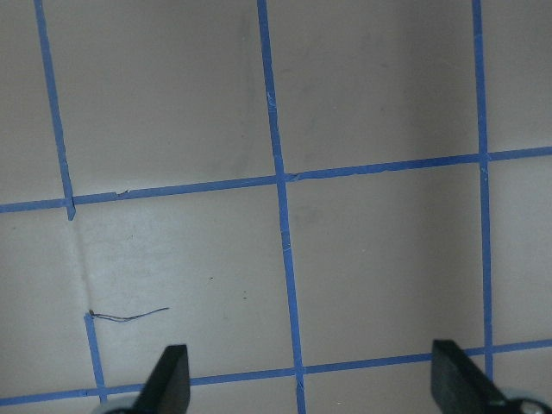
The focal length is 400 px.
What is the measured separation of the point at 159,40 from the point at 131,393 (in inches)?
16.77

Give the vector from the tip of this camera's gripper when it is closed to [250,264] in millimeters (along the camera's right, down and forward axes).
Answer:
(-44, 11, 322)

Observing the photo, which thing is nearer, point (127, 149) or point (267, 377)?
point (127, 149)

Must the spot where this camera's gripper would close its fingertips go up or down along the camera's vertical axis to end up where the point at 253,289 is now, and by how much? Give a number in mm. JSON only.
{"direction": "down", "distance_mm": 42}

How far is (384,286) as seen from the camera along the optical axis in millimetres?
489

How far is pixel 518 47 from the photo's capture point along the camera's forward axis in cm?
45.4

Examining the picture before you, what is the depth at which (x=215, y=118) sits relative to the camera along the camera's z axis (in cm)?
45.8

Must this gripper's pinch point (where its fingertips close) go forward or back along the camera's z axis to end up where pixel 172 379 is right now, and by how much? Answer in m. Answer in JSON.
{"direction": "back", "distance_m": 0.037}

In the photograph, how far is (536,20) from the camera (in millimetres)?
450

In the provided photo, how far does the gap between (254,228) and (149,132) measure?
16.3cm

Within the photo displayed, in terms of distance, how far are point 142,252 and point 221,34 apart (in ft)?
0.872

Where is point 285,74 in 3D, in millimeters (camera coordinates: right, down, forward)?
(8, -150, 453)

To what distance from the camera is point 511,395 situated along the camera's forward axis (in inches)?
20.11

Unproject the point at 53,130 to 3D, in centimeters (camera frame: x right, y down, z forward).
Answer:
(-25.5, -8.7, 45.7)

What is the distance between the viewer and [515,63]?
17.94 inches

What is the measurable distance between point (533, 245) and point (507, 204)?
0.061 metres

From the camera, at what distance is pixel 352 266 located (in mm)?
484

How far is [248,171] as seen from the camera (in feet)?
1.531

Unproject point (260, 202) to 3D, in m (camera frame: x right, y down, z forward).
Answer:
(-0.021, -0.006, 0.472)

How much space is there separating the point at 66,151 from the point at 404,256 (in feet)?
1.358

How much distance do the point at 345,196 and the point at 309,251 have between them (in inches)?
3.10

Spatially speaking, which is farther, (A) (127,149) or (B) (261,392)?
(B) (261,392)

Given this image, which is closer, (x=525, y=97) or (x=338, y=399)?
(x=525, y=97)

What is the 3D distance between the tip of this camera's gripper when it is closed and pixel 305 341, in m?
0.354

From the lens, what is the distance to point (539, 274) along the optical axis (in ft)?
1.607
